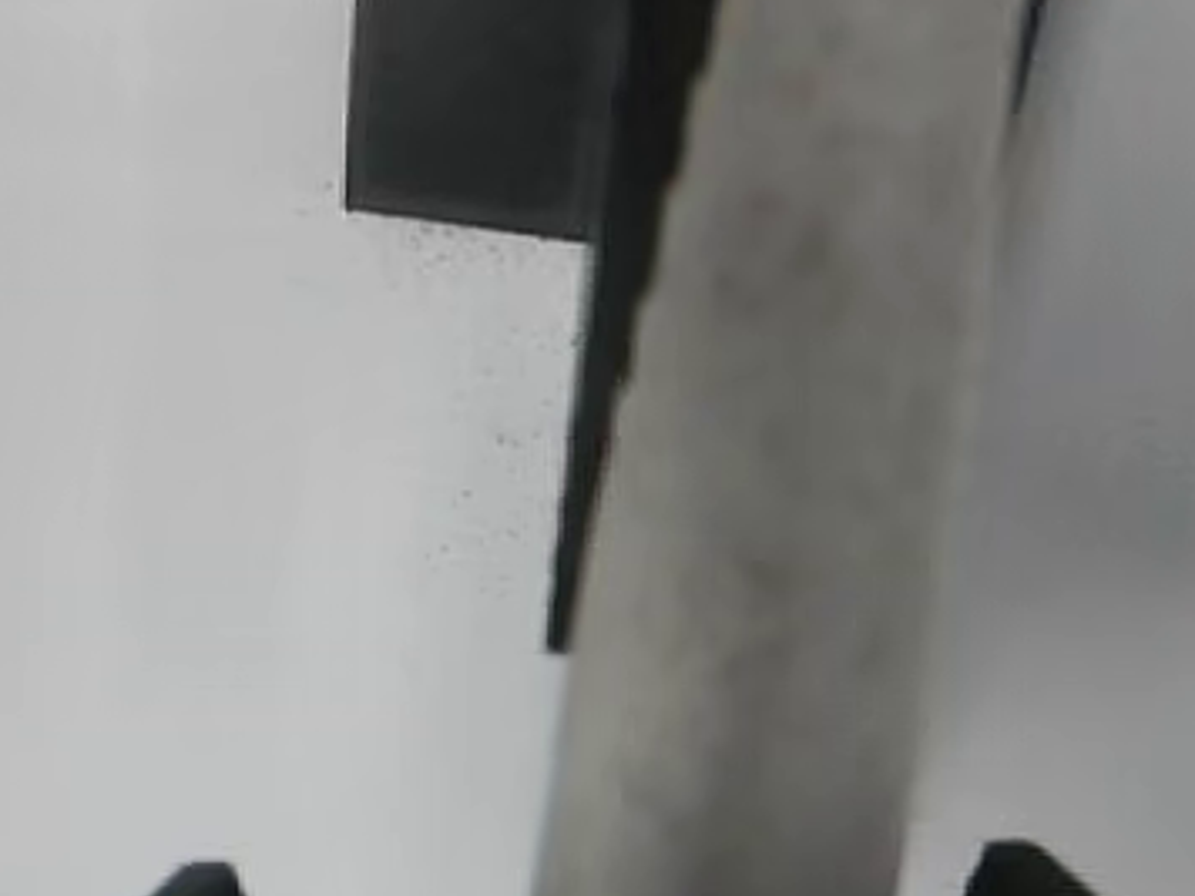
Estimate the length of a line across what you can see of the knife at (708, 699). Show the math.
True size: about 1.6 cm
Opposite edges: (567, 677), (915, 733)
Size in the image = sqrt((915 - 567)^2 + (733 - 677)^2) = 352 px
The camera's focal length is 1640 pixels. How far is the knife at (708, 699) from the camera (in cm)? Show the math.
Distance = focal length * true size / size in the image = 1640 * 1.6 / 352 = 7.5 cm
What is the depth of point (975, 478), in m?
0.220
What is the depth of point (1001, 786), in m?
0.242
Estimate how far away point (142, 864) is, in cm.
24.7
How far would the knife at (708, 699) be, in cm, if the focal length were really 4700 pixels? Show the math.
Distance = focal length * true size / size in the image = 4700 * 1.6 / 352 = 21.4 cm
